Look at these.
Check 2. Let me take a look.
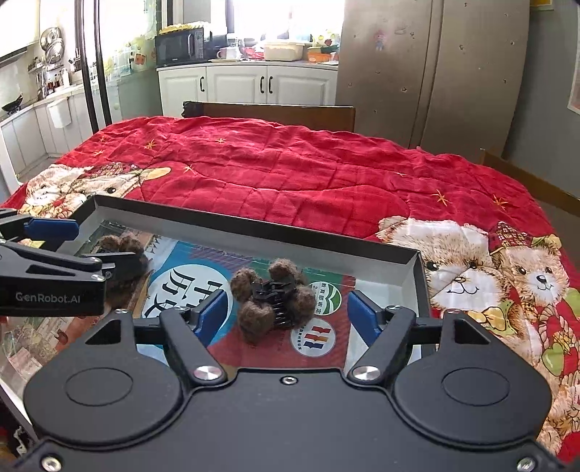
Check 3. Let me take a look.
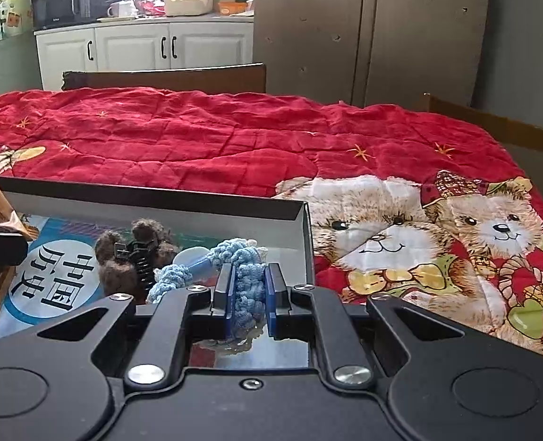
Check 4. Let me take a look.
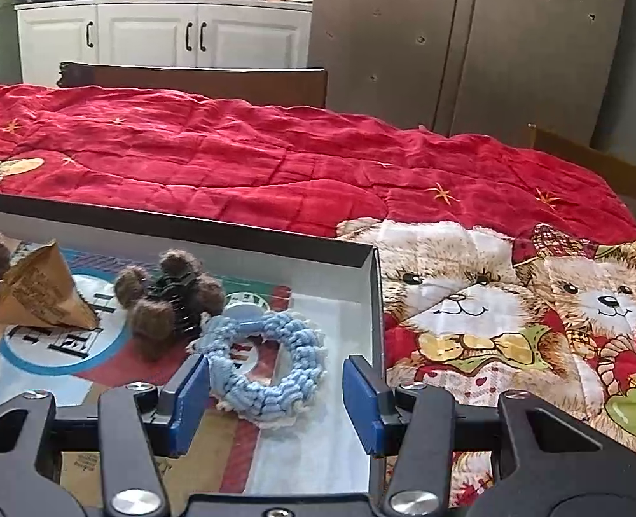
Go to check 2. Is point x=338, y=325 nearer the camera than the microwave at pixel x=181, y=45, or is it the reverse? point x=338, y=325
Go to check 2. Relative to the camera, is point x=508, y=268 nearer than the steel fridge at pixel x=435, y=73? Yes.
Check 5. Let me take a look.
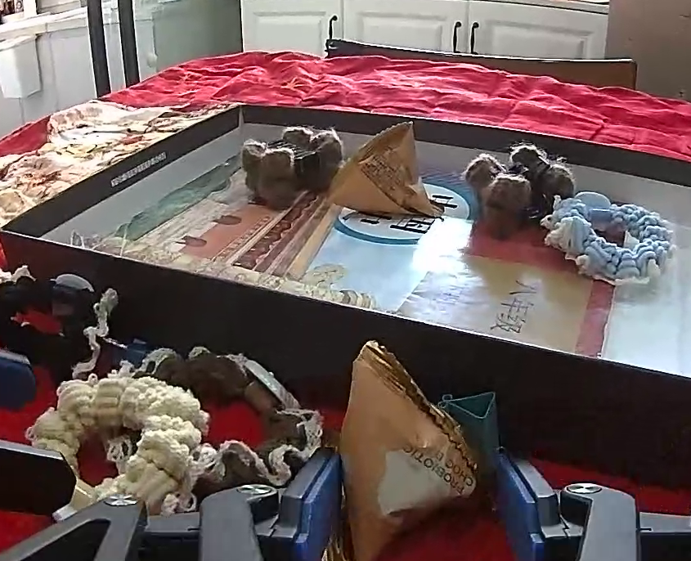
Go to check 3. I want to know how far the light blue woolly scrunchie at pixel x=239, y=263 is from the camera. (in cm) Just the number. 14.3
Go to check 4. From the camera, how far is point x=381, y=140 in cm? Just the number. 50.5
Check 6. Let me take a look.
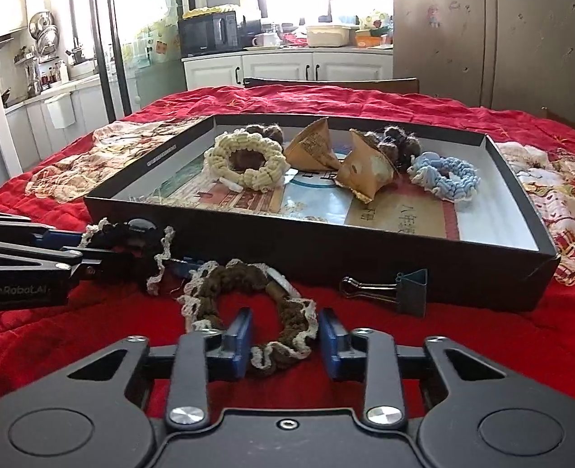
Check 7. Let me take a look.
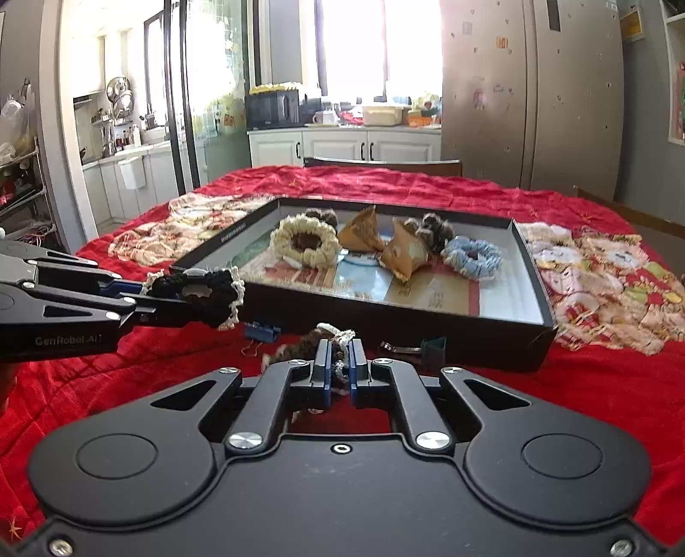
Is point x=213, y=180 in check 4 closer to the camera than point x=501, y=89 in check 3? Yes.
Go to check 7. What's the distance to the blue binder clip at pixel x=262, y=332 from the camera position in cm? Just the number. 23.9
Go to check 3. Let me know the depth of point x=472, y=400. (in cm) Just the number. 4.5
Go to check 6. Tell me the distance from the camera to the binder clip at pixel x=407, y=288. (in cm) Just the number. 16.2
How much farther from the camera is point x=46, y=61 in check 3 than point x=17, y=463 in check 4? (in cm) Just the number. 155.9
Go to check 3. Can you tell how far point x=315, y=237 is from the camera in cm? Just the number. 26.7
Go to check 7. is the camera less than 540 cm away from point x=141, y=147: Yes.
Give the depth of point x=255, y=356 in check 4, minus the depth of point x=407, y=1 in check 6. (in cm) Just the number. -83.8
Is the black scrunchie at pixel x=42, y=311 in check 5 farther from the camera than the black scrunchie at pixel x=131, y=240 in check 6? Yes.
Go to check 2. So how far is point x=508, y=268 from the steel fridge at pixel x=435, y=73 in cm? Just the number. 110.8
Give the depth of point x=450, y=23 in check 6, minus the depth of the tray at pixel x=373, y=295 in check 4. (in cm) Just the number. 80.9
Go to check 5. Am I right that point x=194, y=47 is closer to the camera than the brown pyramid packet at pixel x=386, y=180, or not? No.
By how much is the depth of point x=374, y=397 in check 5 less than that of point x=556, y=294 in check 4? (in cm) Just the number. 16.9
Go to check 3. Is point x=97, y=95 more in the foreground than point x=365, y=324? No.
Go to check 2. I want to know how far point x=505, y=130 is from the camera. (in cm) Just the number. 94.6
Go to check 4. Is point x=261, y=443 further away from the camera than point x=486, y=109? No.
